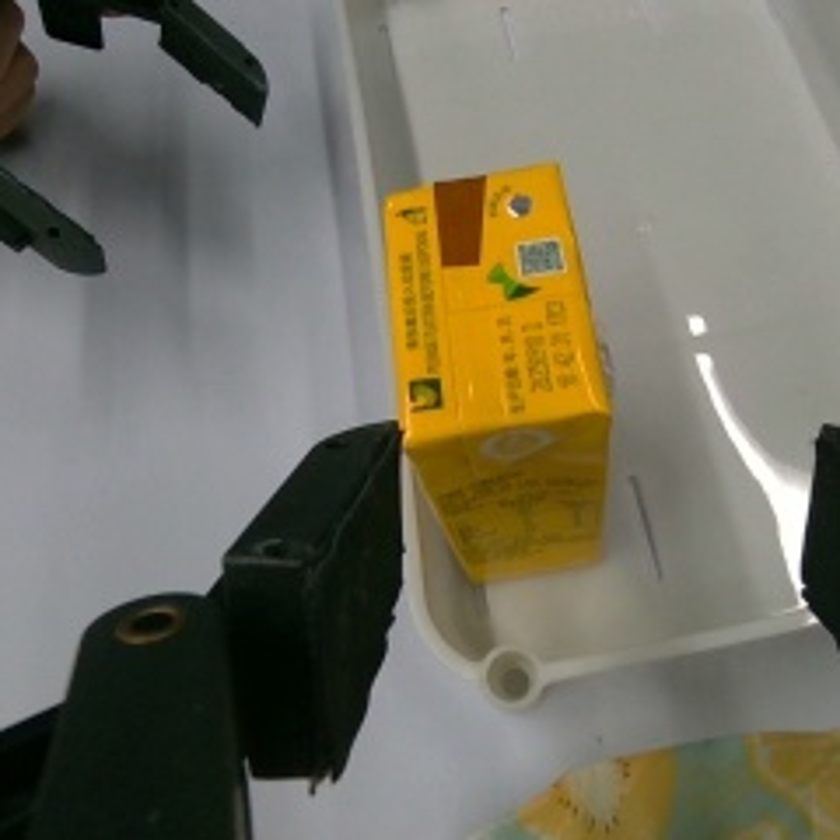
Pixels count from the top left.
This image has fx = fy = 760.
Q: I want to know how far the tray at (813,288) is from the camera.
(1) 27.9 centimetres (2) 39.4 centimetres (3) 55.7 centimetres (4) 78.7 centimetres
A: 1
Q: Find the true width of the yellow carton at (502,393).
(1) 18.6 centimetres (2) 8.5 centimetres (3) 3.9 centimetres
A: 3
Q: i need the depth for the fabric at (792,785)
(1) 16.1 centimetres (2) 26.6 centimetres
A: 1
